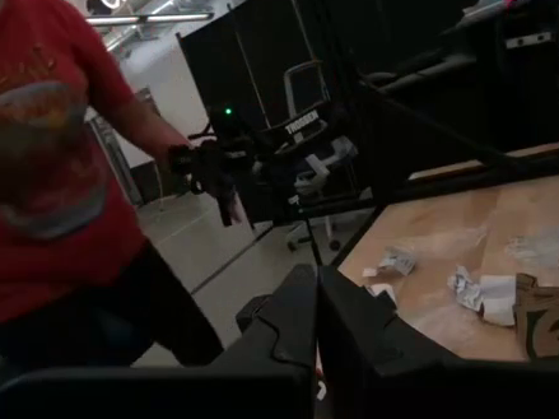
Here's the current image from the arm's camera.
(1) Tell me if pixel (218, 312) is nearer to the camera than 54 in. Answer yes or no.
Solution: no
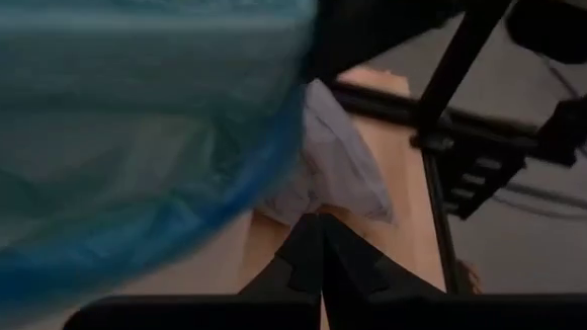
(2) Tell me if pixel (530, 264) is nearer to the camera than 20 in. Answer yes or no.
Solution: no
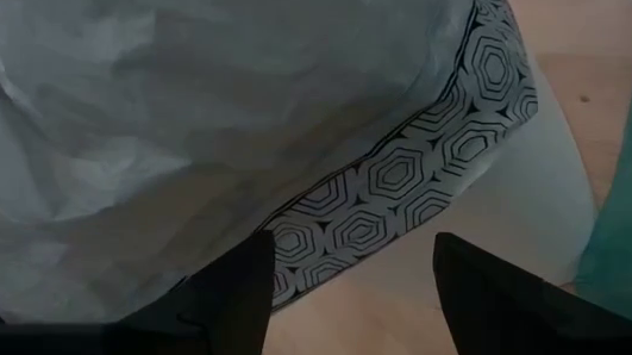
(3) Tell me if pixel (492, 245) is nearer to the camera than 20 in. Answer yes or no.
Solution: yes
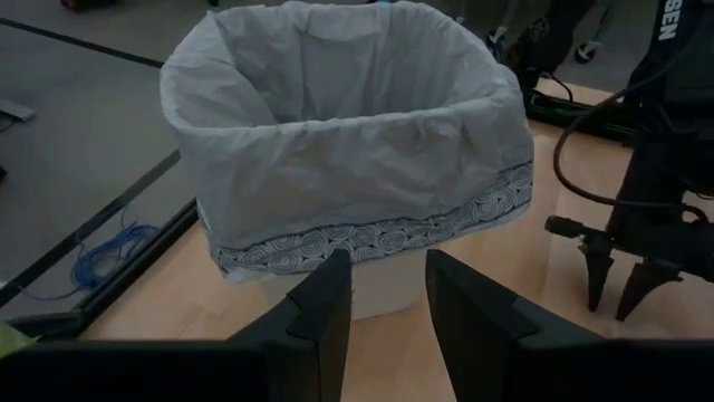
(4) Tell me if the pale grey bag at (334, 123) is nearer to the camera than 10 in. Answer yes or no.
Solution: yes
